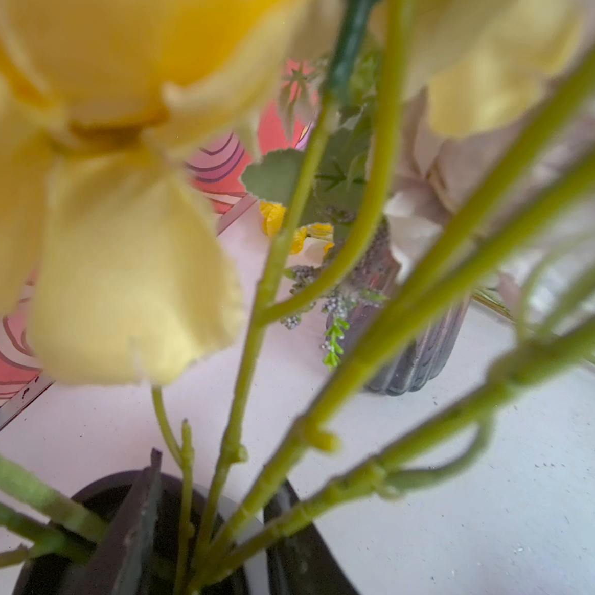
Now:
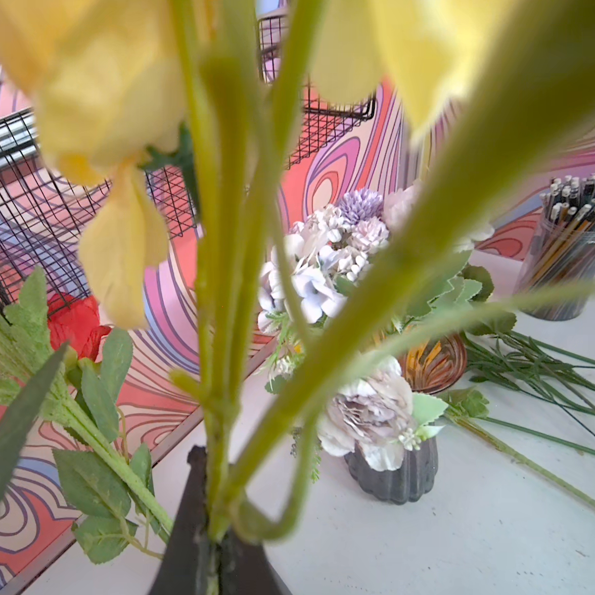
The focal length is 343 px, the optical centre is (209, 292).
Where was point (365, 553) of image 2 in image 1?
[351, 455]
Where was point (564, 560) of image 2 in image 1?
[590, 447]
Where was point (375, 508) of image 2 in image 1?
[364, 401]
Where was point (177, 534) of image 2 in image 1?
on the gripper
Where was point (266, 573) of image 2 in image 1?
on the gripper
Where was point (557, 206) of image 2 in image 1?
out of view
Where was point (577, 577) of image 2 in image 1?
out of view
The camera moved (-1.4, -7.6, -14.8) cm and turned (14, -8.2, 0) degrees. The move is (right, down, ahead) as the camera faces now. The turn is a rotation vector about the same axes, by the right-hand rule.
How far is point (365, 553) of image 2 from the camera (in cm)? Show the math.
Match in image 1: (351, 455)
Lens distortion: small, but non-square pixels can throw off triangulation
Depth by eye ≈ 38.3 cm
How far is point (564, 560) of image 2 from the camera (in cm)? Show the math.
Match in image 1: (590, 447)
Lens distortion: small, but non-square pixels can throw off triangulation
Depth by eye ≈ 33.9 cm
